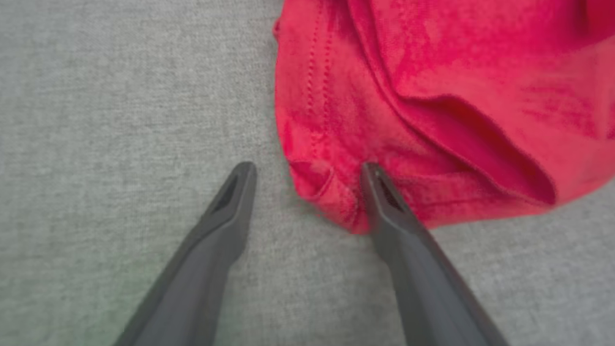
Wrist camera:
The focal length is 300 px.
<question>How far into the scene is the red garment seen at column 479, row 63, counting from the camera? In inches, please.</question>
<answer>4.1</answer>
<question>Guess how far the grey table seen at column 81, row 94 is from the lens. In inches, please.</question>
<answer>4.0</answer>
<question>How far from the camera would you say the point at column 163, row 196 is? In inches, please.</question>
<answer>3.6</answer>
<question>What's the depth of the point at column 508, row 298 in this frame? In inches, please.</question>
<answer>3.5</answer>
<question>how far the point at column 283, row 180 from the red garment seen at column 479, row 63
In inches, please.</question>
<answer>3.3</answer>
